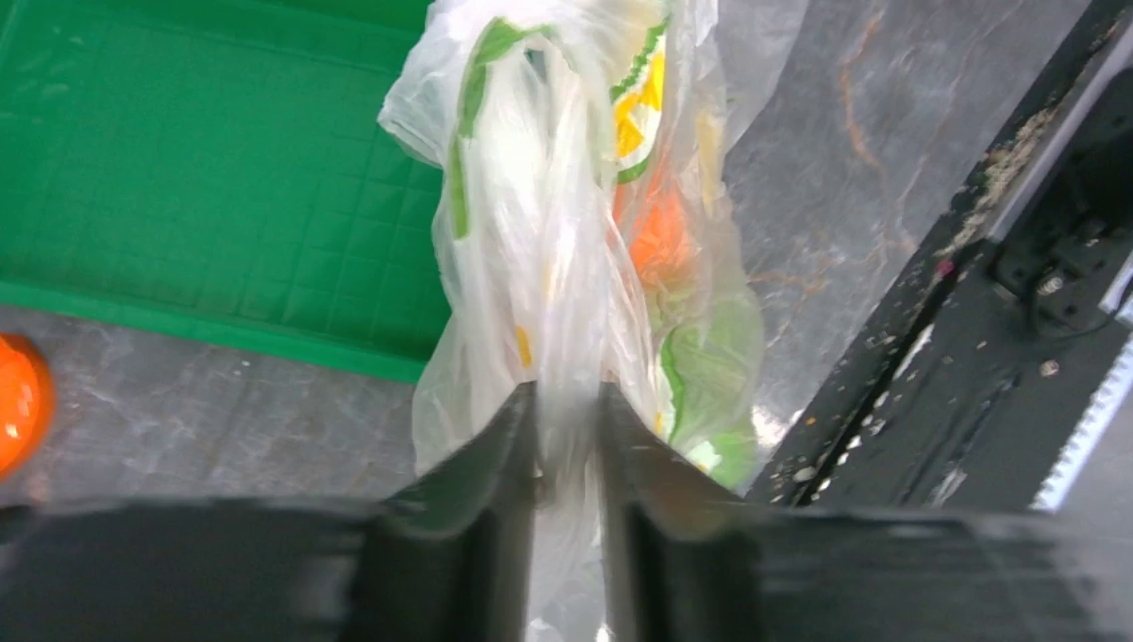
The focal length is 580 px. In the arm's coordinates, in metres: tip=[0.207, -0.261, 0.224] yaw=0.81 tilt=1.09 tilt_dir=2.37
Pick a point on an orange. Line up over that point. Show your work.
Orange: pixel (26, 380)
Spot straight below the gripper: (568, 394)
Error right in the picture ≈ -0.312 m
Error up in the picture ≈ 0.025 m
Picture right, in the arm's axes = (cos(yaw), sin(yaw)) = (cos(0.81), sin(0.81)) = (0.689, 0.724)
Picture up, in the arm's axes = (-sin(yaw), cos(yaw)) = (-0.724, 0.689)
Move = error right × picture right + error up × picture up = -0.312 × (0.689, 0.724) + 0.025 × (-0.724, 0.689) = (-0.233, -0.209) m
New position = tip + move = (0.207, -0.261) + (-0.233, -0.209) = (-0.026, -0.470) m
Distance to move = √((-0.233)² + (-0.209)²) = 0.313 m
Lined up to begin with (within 0.02 m)? 0.313 ≥ 0.02, so no
